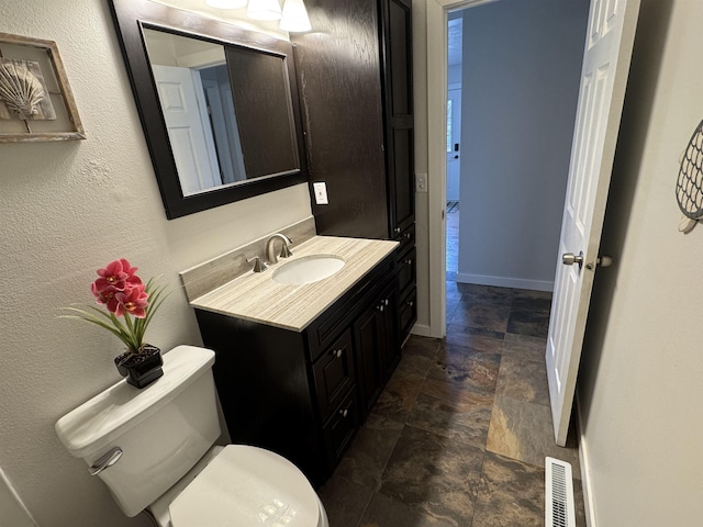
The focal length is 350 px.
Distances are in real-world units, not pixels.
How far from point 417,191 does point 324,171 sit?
0.61 m

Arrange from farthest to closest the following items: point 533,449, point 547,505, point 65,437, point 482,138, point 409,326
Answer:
point 482,138, point 409,326, point 533,449, point 547,505, point 65,437

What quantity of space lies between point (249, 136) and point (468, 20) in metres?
2.04

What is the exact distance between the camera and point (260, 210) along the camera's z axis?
1658 millimetres

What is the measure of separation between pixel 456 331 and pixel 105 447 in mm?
2111

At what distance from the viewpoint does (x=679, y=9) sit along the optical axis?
83 cm

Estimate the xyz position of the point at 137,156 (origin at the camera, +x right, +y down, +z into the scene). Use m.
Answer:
(-0.71, -0.36, 1.15)

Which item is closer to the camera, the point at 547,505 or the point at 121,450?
the point at 121,450

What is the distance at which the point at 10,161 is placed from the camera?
87cm

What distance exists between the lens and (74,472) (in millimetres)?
1041

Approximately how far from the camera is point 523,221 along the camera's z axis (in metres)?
2.83

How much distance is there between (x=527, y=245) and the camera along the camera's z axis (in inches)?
114

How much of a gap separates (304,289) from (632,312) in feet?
3.53

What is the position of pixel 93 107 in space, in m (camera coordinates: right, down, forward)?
(-0.77, -0.46, 1.03)

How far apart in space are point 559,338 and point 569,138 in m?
1.61

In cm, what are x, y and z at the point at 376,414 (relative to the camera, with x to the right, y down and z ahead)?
(13, 79, 182)

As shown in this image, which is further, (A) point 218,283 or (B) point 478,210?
(B) point 478,210

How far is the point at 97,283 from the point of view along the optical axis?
93 cm

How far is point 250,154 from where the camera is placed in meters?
1.59

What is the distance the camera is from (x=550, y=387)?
1.81m

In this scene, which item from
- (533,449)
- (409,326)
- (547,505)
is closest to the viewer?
(547,505)

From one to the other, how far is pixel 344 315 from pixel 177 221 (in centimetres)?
73

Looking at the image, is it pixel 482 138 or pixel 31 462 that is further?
pixel 482 138
